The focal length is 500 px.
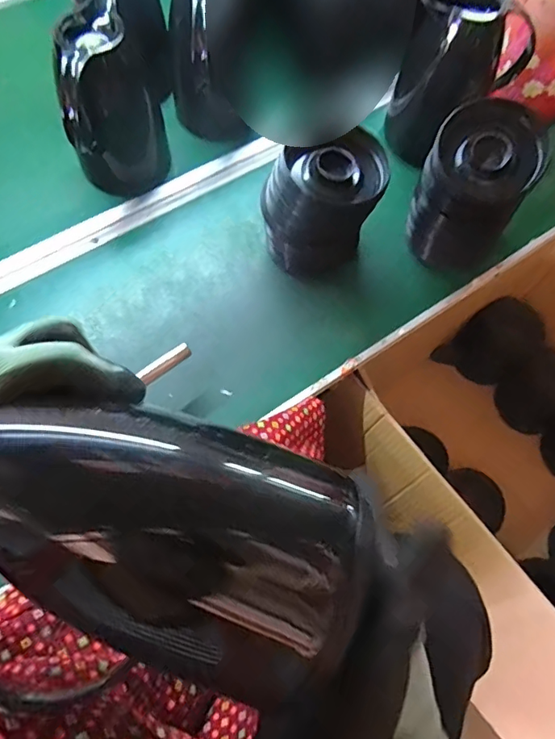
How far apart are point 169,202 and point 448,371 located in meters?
0.690

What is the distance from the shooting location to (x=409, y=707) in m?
0.237

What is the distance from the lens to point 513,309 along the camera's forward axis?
3.142 feet

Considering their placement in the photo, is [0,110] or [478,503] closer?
[0,110]

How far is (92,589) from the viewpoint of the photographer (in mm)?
284

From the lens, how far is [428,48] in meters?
0.648

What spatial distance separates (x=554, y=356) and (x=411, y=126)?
514mm

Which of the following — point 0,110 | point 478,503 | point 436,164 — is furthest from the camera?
point 478,503

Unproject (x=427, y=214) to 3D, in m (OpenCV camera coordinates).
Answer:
(0.201, -0.208, 0.663)

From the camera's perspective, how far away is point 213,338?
643 mm

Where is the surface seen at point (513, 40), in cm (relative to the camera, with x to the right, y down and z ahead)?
(35.2, -49.1, 73.7)

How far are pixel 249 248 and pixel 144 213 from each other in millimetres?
157

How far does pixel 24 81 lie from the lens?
74.8 cm

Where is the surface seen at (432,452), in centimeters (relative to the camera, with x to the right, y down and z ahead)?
(28.8, 15.3, 93.3)

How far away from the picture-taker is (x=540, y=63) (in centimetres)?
73.6

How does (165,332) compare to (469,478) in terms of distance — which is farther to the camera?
(469,478)

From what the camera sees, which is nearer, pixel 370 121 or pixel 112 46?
pixel 112 46

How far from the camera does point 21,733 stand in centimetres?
25.3

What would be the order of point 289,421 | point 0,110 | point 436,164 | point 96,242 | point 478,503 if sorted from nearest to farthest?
point 289,421 < point 436,164 < point 96,242 < point 0,110 < point 478,503

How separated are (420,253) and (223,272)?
277mm

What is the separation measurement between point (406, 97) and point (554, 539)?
0.809m

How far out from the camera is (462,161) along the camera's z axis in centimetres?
59.4

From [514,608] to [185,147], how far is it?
0.769 meters
